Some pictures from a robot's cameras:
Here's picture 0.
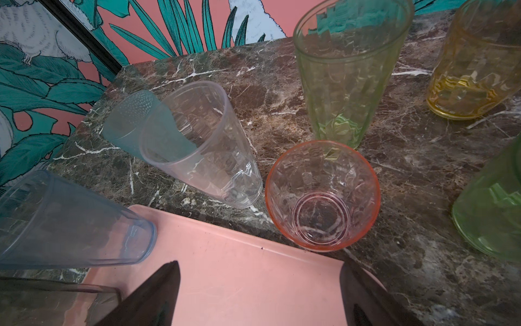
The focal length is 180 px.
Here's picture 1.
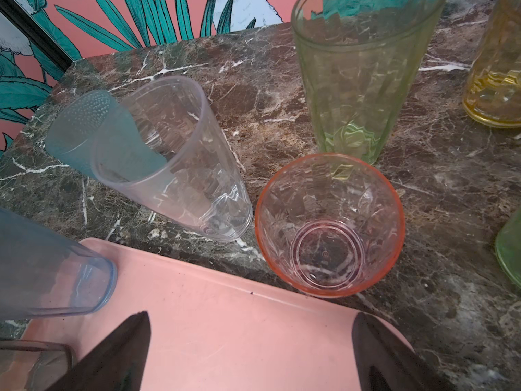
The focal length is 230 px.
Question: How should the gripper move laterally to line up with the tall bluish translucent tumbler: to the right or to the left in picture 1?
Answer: left

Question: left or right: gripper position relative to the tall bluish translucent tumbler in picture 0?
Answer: right

